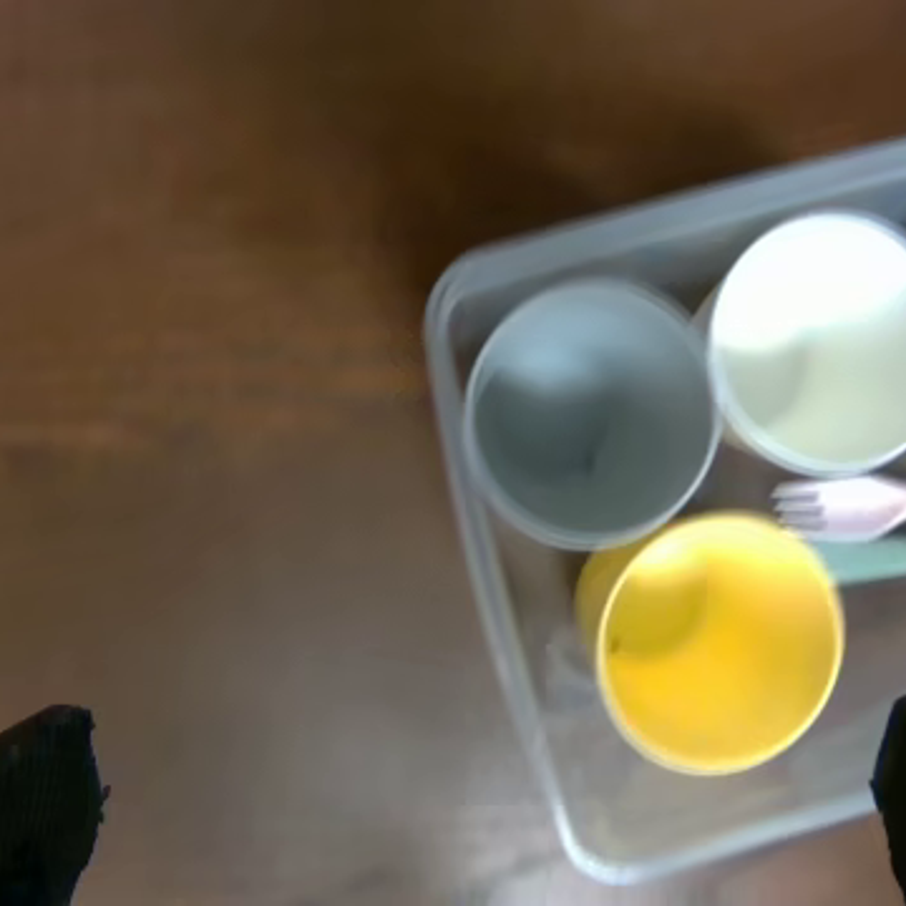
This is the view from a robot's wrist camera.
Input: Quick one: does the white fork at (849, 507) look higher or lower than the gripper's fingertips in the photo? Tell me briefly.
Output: The white fork at (849, 507) is higher in the photo.
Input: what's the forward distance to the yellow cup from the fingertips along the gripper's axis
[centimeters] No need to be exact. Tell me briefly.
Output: 18 centimeters from the fingertips.
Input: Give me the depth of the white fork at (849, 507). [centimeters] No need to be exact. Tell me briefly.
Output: Roughly 33 centimeters.
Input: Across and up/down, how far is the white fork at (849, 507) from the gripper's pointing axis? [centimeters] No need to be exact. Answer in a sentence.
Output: Shift 15 centimeters right and 9 centimeters down.
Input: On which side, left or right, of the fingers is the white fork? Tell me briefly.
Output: My answer: right.
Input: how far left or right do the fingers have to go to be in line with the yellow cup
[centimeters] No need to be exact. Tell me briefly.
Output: Estimate: 9 centimeters right.
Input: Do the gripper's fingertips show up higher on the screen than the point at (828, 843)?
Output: Yes.
